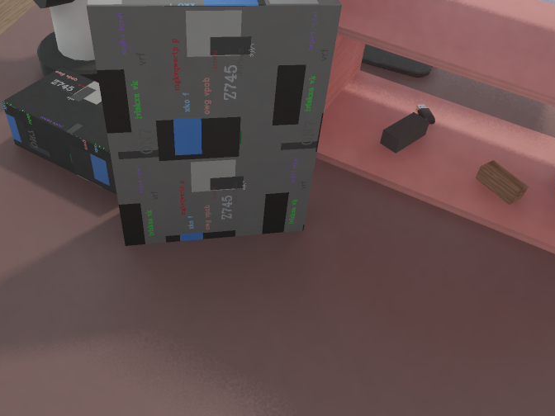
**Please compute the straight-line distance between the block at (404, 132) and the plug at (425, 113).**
83 mm

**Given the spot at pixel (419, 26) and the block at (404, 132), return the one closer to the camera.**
the spot at pixel (419, 26)

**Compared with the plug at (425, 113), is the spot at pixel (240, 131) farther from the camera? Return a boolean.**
false

